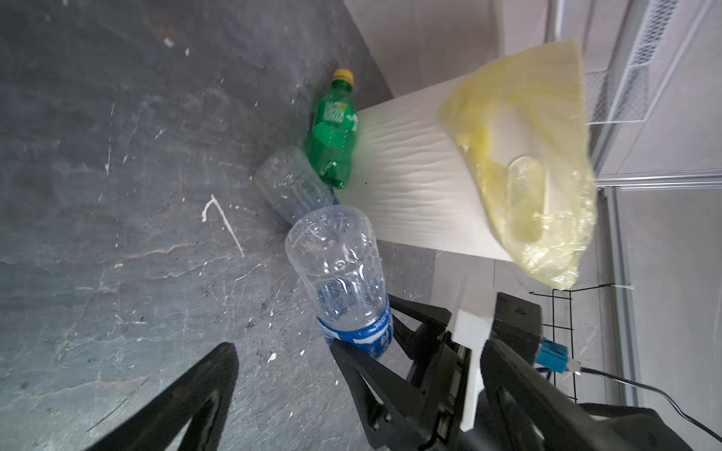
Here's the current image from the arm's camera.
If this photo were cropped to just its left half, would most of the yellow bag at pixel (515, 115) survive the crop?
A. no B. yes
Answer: A
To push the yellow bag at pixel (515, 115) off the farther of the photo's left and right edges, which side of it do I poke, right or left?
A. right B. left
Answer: A
